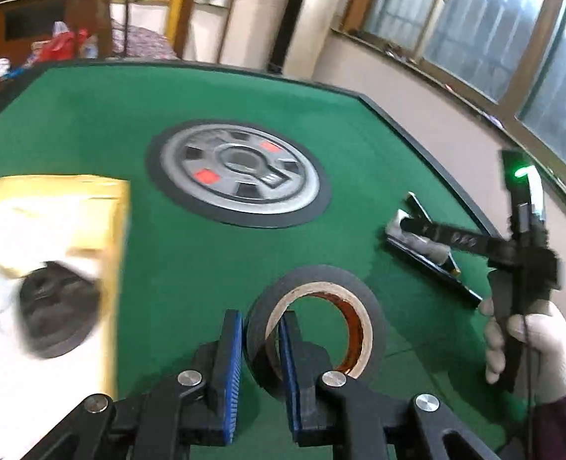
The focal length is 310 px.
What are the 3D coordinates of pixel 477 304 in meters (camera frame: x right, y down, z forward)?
(0.237, 0.087, 0.311)

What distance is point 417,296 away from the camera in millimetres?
294

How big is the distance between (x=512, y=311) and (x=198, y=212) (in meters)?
0.306

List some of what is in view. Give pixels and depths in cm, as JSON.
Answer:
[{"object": "tape roll", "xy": [315, 322], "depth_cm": 23.7}, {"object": "yellow-edged cardboard box", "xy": [98, 214], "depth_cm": 19.9}, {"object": "table", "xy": [173, 254], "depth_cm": 24.3}]

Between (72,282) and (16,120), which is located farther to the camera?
(16,120)

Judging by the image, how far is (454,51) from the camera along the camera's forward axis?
1237 millimetres

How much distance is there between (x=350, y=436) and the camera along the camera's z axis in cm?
5.3

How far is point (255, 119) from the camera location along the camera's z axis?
47.8cm

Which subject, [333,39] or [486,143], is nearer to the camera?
[486,143]

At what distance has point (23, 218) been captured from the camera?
185 mm

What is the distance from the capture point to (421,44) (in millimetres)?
1340

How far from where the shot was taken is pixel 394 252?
334 mm

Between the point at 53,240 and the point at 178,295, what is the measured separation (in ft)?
0.380

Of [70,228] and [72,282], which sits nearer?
[72,282]

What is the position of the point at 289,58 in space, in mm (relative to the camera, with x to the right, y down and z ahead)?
(60, -1122, 1794)

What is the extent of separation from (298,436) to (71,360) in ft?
0.542

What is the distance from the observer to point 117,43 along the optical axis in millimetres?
1249

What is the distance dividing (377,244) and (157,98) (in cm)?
40.8
